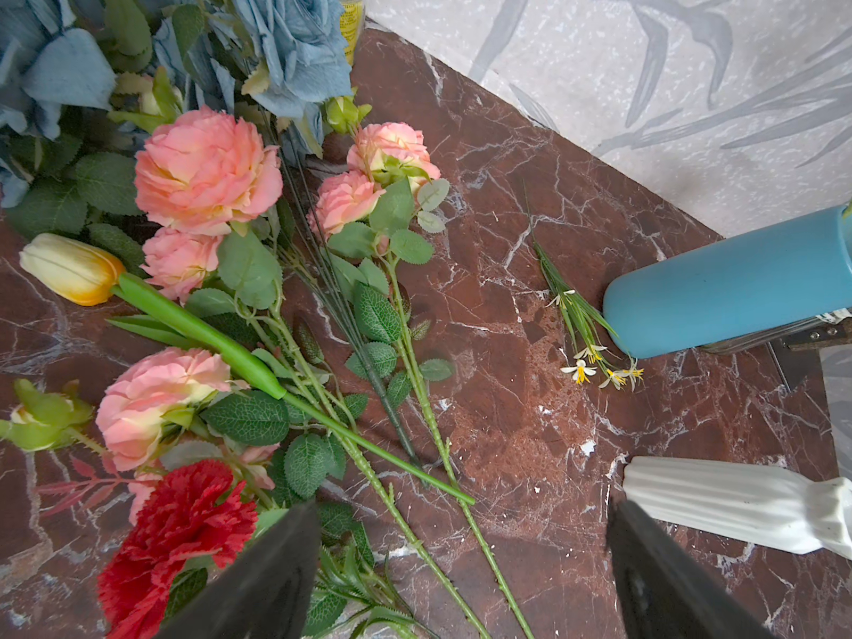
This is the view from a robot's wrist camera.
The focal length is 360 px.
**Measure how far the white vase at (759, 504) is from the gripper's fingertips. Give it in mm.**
It's 313 millimeters.

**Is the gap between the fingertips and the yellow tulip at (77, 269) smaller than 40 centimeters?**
Yes

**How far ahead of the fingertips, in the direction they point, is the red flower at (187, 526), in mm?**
Looks like 43 millimeters.

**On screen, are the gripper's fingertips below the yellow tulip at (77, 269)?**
Yes.

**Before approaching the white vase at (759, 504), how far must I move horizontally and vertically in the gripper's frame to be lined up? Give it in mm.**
In gripper coordinates, pointing the fingers straight at the white vase at (759, 504) calls for a shift of 235 millimeters right and 163 millimeters down.

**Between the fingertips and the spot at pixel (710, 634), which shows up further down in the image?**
The spot at pixel (710, 634) is further down in the image.

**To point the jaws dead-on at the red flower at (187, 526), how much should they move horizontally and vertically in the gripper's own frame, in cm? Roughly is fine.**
It's 13 centimeters left and 7 centimeters down in the gripper's frame.

